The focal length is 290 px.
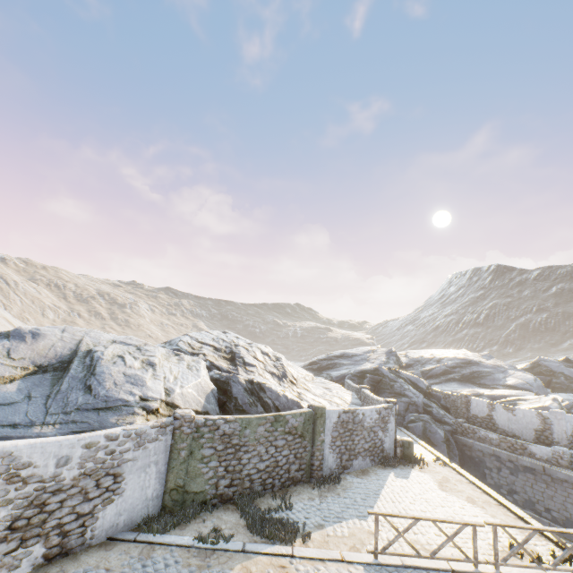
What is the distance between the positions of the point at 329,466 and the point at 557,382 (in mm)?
36622

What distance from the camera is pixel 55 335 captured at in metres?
13.5

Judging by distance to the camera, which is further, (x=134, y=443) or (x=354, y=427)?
(x=354, y=427)

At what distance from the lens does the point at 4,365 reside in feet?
35.3

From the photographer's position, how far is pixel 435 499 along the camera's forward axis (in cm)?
1225

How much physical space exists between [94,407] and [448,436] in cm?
2457

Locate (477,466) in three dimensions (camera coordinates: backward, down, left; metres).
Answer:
(-20.94, 13.12, -13.97)

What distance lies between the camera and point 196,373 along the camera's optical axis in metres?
14.3

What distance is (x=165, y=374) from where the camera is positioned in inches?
505

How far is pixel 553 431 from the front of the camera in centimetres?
1842

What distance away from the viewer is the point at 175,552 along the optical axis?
314 inches

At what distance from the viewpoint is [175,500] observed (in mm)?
9609

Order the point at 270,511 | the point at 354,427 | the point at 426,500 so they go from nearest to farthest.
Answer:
1. the point at 270,511
2. the point at 426,500
3. the point at 354,427

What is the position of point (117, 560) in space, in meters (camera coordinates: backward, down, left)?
(-7.55, 7.21, 4.45)

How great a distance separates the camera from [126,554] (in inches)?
306

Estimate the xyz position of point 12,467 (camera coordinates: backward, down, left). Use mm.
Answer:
(-6891, 4360, 6578)

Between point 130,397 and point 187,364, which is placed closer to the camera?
point 130,397

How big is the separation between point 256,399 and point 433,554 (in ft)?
29.9

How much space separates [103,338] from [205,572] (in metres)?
11.7

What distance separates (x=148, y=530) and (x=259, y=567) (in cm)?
355

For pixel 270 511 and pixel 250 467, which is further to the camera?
pixel 250 467

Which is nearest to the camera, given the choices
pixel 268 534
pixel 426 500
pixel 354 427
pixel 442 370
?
pixel 268 534

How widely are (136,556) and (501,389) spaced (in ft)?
113
